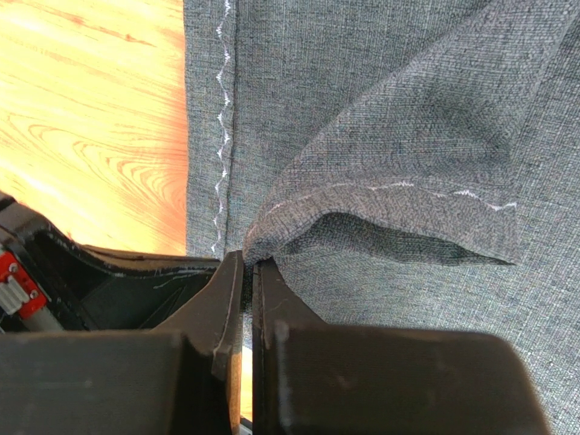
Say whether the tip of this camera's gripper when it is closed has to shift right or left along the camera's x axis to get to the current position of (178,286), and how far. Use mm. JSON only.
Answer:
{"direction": "left", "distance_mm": 34}

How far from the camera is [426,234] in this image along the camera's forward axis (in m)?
0.151

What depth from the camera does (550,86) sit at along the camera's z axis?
0.158m

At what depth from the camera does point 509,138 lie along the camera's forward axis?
0.546ft

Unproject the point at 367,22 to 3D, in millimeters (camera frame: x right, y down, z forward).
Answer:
(32, -83, 168)

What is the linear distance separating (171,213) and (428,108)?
164mm

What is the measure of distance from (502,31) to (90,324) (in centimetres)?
18.1

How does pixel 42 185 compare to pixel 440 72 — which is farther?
pixel 42 185

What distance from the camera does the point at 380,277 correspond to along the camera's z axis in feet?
0.694

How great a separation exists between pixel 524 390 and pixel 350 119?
14.4cm

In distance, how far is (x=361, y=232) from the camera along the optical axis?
0.533ft

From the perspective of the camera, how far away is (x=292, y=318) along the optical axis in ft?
0.280

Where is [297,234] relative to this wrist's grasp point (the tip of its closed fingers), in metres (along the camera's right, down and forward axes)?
(0.020, -0.011, -0.010)

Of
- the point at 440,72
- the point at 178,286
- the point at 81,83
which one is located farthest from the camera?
the point at 81,83

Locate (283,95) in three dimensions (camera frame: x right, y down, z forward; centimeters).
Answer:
(-0.4, -6.1, 19.3)

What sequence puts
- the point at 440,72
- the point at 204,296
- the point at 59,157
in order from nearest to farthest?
the point at 204,296, the point at 440,72, the point at 59,157

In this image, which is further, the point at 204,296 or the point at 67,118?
the point at 67,118

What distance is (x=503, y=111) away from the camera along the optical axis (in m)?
0.161

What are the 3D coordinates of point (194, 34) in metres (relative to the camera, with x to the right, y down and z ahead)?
(-0.049, -0.094, 0.194)

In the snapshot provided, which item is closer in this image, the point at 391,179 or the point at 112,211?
the point at 391,179

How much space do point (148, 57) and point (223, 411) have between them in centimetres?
20.1

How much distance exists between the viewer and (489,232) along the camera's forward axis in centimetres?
16.0

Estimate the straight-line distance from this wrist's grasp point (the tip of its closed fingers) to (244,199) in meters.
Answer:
0.082

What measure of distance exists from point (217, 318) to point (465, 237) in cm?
10.9

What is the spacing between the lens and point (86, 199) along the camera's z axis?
0.893 ft

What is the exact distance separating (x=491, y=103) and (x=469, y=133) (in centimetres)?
1.4

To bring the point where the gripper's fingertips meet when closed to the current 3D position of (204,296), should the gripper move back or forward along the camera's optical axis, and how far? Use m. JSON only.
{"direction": "back", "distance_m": 0.051}
